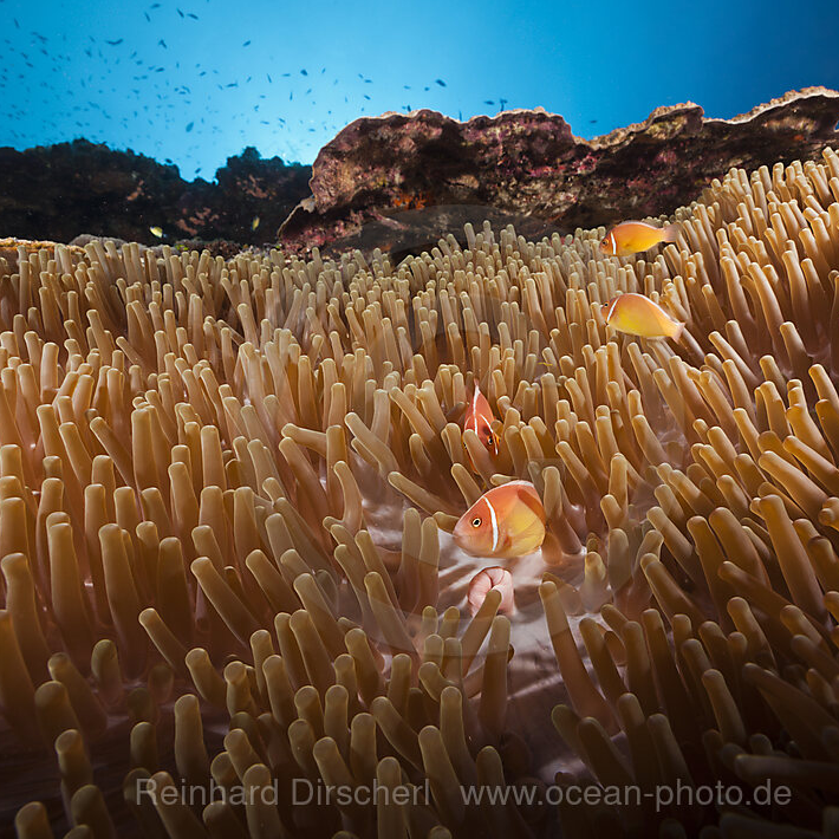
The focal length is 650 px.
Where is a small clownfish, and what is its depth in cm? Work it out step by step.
Position in the image: (503, 522)
Edges: (459, 544), (541, 505)
Apparent span = sqrt((541 - 459)^2 + (544 - 505)^2) = 91 px
Physical span: about 5.9 cm
Depth = focal length * physical span / apparent span = 650 * 5.9 / 91 = 42.1 cm
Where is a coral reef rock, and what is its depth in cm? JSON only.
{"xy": [540, 168], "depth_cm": 151.9}
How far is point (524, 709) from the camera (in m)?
0.391
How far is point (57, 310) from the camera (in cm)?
71.2
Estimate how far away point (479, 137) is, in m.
1.463
